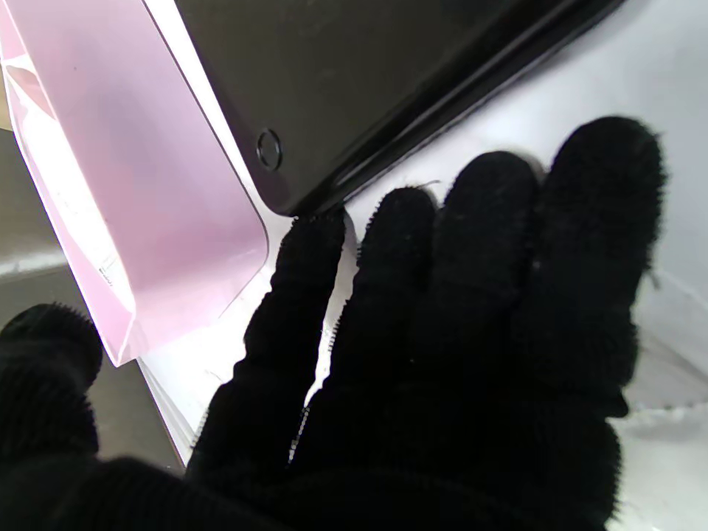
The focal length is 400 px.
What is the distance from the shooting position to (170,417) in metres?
0.406

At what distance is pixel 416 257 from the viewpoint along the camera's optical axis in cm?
11.9

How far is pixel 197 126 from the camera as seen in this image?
0.173 m

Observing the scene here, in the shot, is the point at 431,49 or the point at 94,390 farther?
the point at 94,390

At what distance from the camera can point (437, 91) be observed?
8.6 centimetres

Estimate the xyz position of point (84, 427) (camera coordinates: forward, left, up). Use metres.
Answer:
(0.082, 0.059, -0.035)

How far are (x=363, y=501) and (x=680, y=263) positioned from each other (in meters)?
0.073

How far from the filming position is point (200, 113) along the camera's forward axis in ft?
0.580

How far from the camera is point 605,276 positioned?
0.293ft

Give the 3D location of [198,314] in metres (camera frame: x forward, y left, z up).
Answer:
(0.192, 0.077, -0.024)

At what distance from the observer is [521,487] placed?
3.15 inches

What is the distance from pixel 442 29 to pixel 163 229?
116 millimetres

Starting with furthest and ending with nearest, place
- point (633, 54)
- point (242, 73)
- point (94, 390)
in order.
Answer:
point (94, 390) > point (242, 73) > point (633, 54)

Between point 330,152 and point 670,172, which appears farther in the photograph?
point 330,152

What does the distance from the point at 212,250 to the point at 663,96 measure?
138mm

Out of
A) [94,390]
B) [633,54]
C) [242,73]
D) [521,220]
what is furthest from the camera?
[94,390]

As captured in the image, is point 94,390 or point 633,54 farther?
point 94,390

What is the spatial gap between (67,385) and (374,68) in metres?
0.099

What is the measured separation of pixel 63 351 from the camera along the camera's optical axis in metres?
0.091

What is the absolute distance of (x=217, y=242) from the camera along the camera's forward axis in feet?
0.518

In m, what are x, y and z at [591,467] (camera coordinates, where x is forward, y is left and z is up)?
(0.081, -0.045, -0.039)

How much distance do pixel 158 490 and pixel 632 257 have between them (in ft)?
0.327

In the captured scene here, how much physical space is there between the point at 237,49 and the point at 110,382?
0.438 meters
